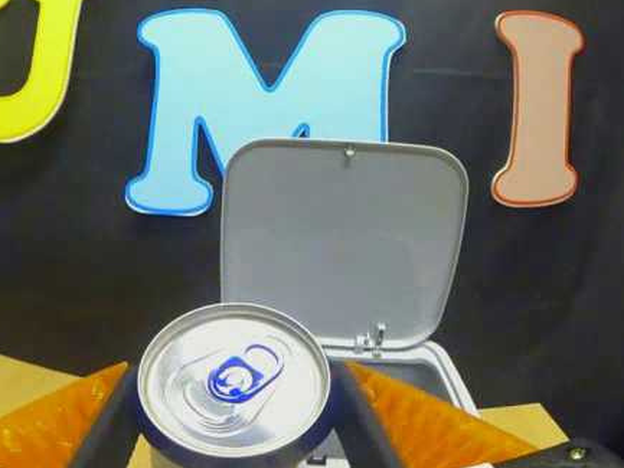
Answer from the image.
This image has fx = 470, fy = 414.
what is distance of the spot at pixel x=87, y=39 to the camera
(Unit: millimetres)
Approximately 505 millimetres.

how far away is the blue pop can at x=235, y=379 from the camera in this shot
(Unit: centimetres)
Approximately 13.2 centimetres.

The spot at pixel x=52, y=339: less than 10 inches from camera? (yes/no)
No.

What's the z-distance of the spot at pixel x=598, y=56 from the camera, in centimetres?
Approximately 53.5 centimetres.

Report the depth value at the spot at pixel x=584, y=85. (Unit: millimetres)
Approximately 546 millimetres.

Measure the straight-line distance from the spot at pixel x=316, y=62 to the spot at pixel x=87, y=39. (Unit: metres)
Approximately 0.314 metres.

